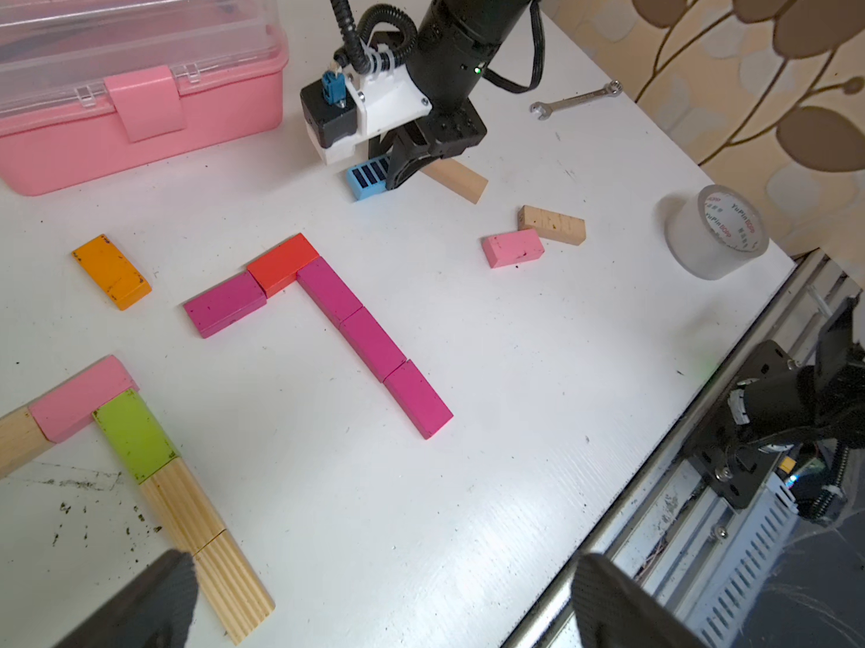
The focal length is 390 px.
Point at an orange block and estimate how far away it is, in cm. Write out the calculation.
Pixel: (101, 259)
Edges: (87, 243), (137, 300)
Size in pixels = sqrt((137 - 87)**2 + (300 - 243)**2) = 76 px
True size ~ 6.1 cm
Distance = focal length * true size / size in pixels = 390 * 6.1 / 76 = 31.3 cm
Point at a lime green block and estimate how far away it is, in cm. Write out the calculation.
Pixel: (140, 442)
Edges: (111, 400), (158, 469)
Size in pixels = sqrt((158 - 111)**2 + (469 - 400)**2) = 83 px
True size ~ 5.8 cm
Distance = focal length * true size / size in pixels = 390 * 5.8 / 83 = 27.3 cm
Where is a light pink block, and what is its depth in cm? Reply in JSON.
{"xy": [62, 410], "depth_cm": 27.2}
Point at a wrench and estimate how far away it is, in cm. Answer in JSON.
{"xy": [542, 108], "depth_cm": 50.6}
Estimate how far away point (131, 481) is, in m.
0.28
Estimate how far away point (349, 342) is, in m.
0.34
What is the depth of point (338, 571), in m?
0.28
